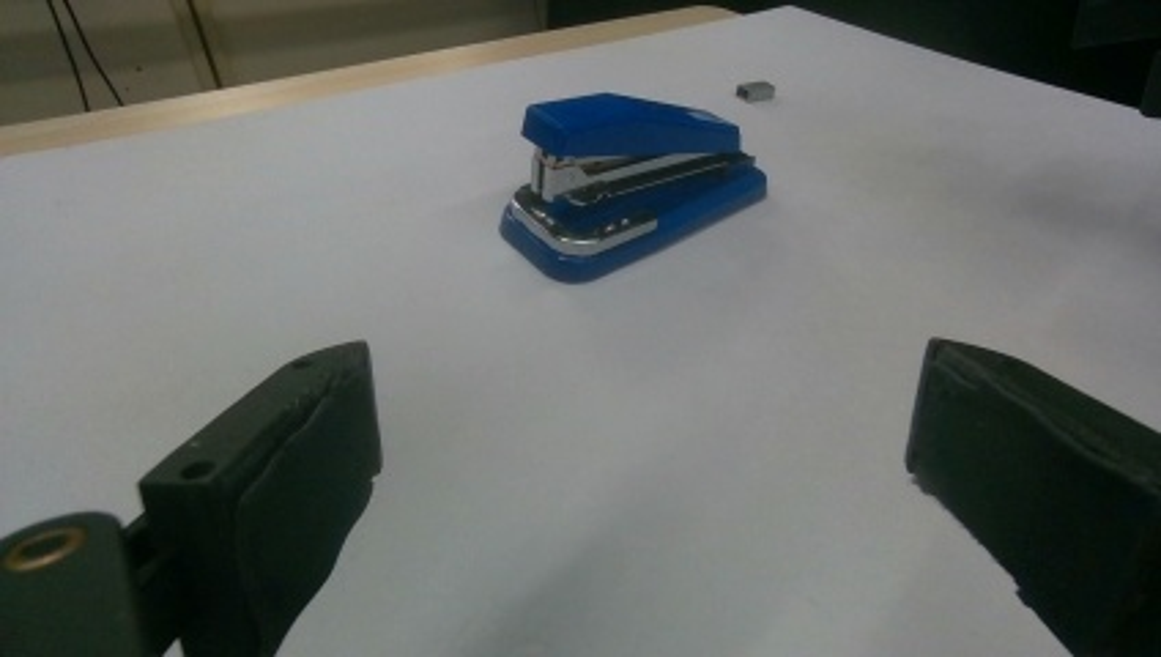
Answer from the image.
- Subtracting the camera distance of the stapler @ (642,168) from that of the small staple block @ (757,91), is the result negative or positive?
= positive
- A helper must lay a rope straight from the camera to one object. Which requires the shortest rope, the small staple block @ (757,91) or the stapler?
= the stapler
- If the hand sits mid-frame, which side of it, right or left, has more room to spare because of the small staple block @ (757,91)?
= left
